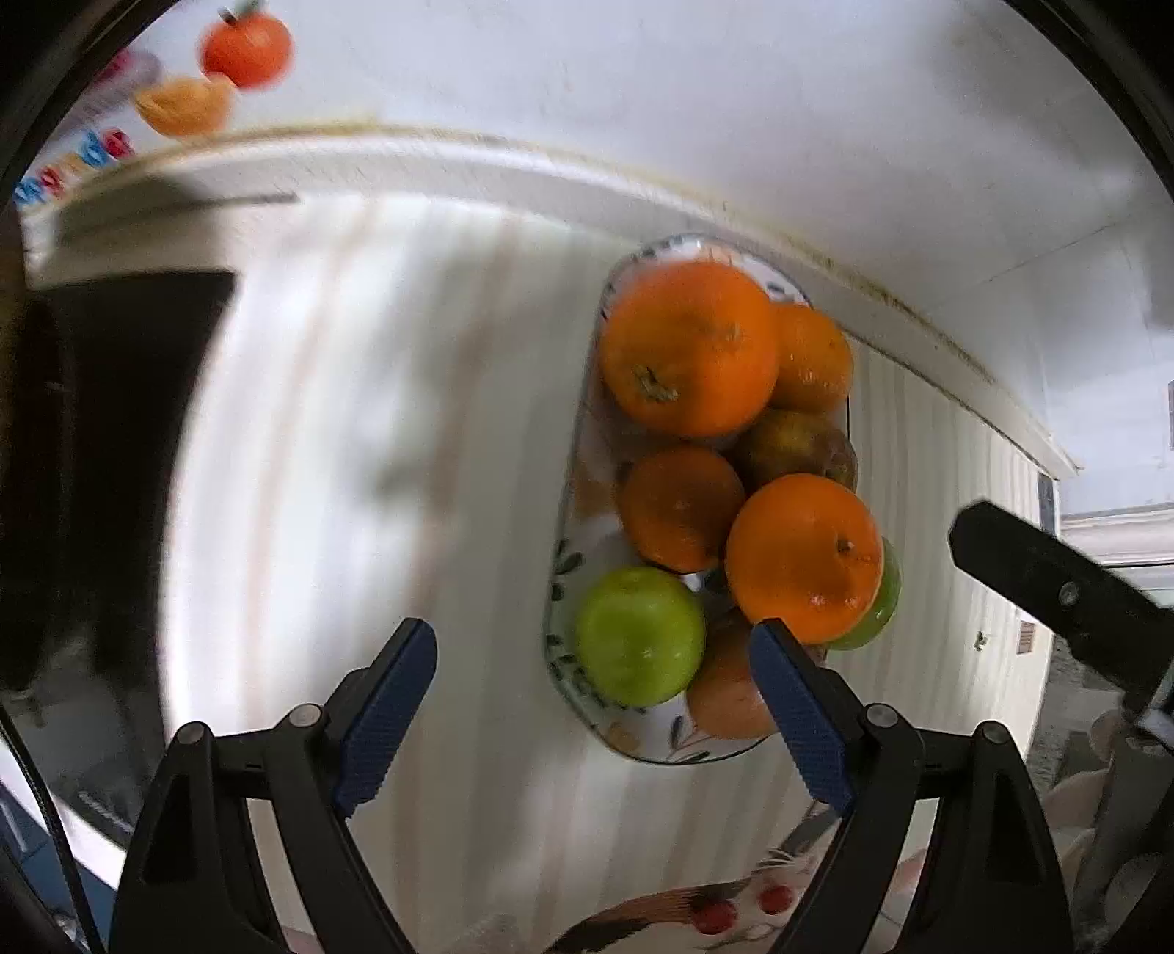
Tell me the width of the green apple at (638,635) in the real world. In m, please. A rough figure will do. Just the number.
0.05

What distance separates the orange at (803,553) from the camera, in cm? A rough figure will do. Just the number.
13

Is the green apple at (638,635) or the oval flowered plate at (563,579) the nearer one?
green apple

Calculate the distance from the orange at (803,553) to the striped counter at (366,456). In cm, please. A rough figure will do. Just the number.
19

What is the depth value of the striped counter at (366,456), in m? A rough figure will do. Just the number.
0.19

